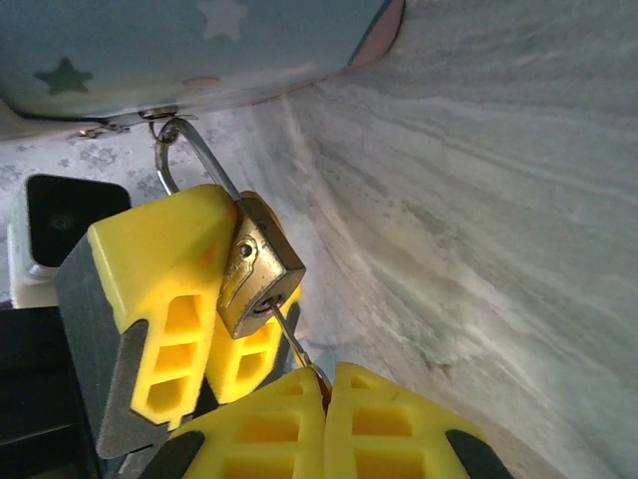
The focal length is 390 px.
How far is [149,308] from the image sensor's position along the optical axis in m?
0.090

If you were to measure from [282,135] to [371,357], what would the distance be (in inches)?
3.59

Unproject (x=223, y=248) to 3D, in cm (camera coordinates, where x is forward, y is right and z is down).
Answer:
(10.0, -2.5, 0.2)

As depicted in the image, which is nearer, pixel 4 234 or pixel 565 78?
pixel 565 78

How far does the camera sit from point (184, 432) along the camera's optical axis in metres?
0.063

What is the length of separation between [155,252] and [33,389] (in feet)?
0.216

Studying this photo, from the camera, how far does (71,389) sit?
0.397 feet

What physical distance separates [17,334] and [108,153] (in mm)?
544

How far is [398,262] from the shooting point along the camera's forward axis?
0.291ft

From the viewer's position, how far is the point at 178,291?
94mm

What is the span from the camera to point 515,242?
0.053 m

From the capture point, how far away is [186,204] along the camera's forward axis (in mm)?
101

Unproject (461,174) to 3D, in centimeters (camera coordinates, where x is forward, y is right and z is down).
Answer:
(6.0, 2.2, -1.0)

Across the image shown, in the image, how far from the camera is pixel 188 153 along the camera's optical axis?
62.6 cm

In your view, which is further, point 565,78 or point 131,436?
point 131,436

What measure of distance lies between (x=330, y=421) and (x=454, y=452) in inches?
0.80

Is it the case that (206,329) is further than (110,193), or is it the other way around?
(110,193)

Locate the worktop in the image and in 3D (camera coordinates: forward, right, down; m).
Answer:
(478, 200), at (0.058, 0.024, -0.006)
